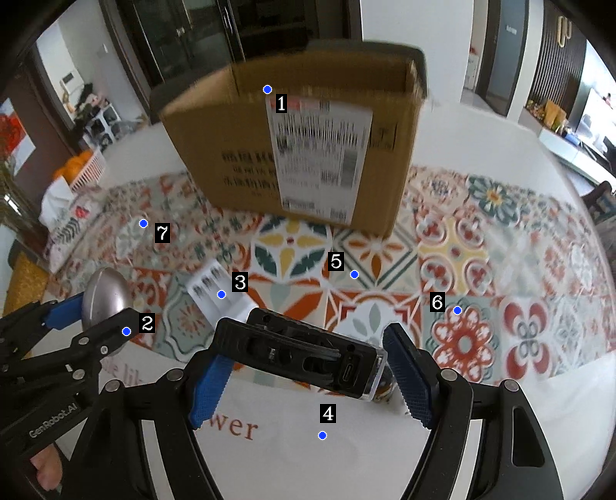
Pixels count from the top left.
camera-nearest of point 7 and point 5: point 5
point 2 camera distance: 110 mm
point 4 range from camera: 164 mm
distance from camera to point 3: 229 mm
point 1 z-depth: 255 mm
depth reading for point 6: 199 mm
